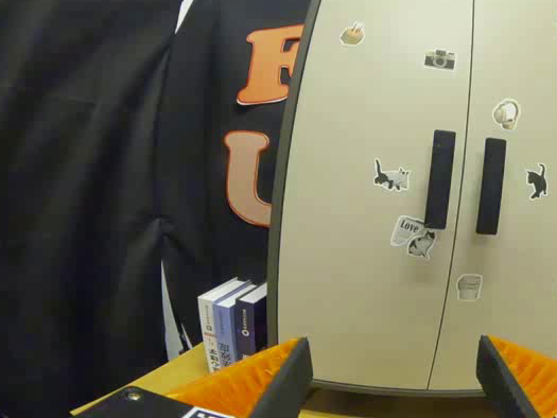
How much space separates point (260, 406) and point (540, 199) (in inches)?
18.59

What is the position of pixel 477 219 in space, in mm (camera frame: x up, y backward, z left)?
(-20, -385, -256)

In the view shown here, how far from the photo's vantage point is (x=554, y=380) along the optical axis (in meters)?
0.078

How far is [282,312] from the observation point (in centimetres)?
52.3

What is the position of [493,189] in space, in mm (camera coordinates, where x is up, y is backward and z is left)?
(25, -367, -271)

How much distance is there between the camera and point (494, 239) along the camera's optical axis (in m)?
0.403

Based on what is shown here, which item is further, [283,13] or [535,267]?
[283,13]

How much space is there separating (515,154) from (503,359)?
39.6 centimetres

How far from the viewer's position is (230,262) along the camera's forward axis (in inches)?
43.42

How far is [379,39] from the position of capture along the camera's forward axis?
0.430 meters

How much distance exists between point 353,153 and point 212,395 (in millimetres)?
410

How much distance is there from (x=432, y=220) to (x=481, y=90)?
227 millimetres

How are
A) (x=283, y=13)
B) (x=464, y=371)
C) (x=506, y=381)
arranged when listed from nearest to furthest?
(x=506, y=381)
(x=464, y=371)
(x=283, y=13)

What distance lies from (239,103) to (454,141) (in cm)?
77.4

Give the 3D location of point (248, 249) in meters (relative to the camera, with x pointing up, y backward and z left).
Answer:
(-0.143, -1.058, 0.097)

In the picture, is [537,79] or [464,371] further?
[464,371]

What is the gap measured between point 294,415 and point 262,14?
1.208 metres

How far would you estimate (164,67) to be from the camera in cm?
105.7

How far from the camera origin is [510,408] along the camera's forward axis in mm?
79

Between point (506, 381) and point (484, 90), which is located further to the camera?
point (484, 90)

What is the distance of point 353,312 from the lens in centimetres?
48.7

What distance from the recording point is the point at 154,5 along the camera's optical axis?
0.916 meters

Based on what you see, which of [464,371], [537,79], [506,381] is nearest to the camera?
[506,381]
